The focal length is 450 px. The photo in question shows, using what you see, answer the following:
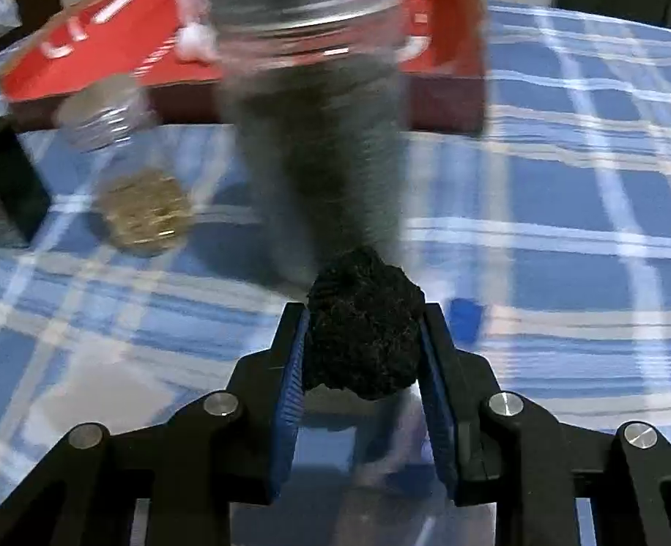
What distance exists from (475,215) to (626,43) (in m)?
0.28

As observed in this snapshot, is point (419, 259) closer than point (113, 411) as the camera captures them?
No

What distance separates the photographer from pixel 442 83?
0.21 m

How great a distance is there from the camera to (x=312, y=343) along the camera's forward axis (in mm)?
109

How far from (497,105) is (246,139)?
192 mm

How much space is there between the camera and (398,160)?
140 millimetres

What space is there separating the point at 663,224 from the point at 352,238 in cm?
16.1

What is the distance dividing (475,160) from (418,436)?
0.15m

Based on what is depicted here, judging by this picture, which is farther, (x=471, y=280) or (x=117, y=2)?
(x=117, y=2)

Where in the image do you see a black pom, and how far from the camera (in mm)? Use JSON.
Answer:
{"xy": [364, 335], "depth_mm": 105}

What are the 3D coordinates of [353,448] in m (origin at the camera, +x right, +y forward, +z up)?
(0.005, 0.146, -0.060)

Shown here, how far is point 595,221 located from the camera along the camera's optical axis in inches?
7.48

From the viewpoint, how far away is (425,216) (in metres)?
0.21

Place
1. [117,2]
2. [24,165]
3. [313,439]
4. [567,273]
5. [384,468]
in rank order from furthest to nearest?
[117,2], [24,165], [567,273], [313,439], [384,468]

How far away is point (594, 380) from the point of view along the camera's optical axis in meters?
0.14

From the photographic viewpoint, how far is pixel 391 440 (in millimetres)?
133

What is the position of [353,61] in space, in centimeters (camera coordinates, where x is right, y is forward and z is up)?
(0.4, 10.4, 5.2)

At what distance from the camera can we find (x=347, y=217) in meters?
0.14
